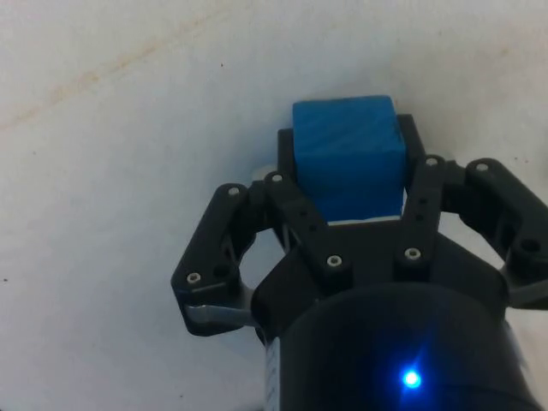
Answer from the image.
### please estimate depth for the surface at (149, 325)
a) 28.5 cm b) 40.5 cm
b

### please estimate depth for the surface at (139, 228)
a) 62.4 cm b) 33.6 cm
b

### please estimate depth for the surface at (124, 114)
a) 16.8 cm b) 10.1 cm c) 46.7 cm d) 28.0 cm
d

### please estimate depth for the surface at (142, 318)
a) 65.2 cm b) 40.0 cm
b

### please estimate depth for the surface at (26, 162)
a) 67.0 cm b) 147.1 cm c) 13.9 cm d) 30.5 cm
d

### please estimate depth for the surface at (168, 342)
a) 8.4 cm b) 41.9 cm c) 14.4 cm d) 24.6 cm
b

